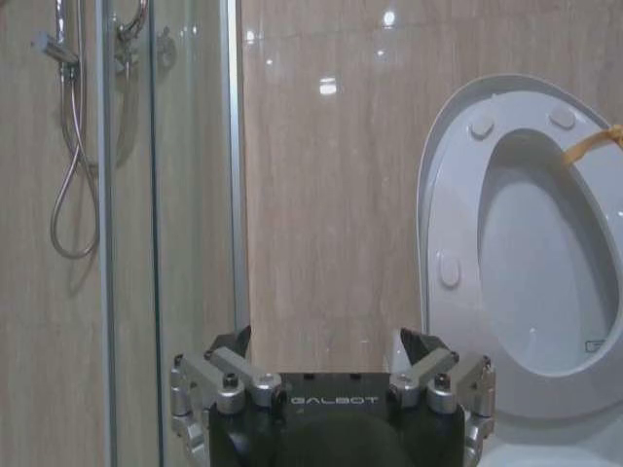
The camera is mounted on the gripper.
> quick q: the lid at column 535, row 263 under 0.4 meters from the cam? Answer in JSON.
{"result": false}
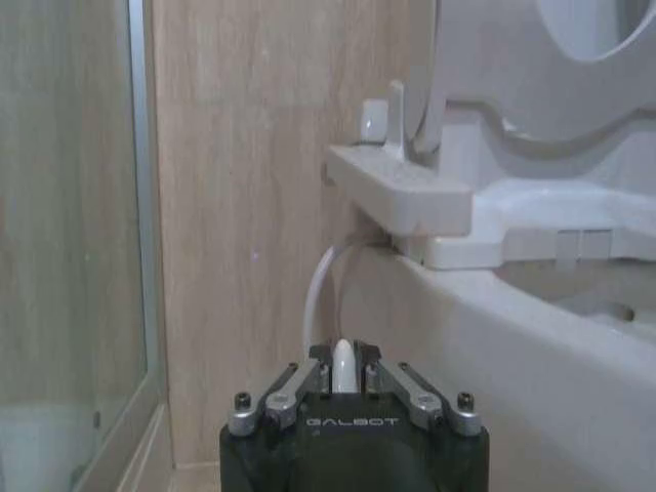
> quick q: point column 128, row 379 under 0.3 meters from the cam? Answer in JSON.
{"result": false}
